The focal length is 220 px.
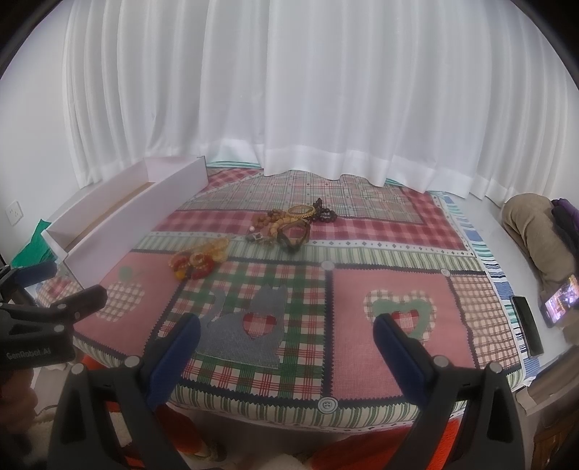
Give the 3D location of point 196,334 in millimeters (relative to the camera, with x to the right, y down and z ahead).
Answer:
(-46, 44, 103)

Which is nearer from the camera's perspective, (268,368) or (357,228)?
(268,368)

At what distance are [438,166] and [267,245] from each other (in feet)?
2.022

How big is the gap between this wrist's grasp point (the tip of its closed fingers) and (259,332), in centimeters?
17.8

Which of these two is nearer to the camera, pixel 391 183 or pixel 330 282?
pixel 330 282

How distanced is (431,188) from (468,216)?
0.161 meters

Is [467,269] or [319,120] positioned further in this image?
[319,120]

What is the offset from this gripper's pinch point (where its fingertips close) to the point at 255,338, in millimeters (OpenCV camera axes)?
(-41, 83, 149)

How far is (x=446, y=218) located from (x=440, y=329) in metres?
0.387

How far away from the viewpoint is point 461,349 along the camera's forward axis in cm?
23.5

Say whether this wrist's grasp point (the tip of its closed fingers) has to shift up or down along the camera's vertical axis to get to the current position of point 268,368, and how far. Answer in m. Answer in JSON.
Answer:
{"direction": "down", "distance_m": 0.110}

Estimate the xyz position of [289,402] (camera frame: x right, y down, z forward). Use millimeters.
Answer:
(4, 176, 211)

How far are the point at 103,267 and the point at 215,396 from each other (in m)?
0.354

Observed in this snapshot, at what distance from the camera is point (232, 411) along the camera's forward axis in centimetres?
20.6

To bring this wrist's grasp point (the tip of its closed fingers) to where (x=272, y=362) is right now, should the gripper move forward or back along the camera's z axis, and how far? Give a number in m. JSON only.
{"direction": "forward", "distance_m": 0.123}

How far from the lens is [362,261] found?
0.386m

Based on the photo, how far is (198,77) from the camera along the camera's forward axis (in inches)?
21.78

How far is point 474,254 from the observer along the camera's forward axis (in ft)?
1.297

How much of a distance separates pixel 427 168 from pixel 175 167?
2.636 feet

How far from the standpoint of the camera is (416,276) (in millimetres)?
355

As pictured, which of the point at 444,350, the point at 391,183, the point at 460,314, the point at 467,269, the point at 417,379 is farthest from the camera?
the point at 391,183

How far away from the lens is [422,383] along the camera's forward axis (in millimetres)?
58

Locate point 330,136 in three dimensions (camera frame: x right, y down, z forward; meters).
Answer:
(0.131, -0.331, 0.587)

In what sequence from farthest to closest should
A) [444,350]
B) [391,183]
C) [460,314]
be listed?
[391,183] → [460,314] → [444,350]

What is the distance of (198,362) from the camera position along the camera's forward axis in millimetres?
243

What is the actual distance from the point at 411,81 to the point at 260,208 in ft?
1.900

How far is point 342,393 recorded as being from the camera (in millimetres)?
216
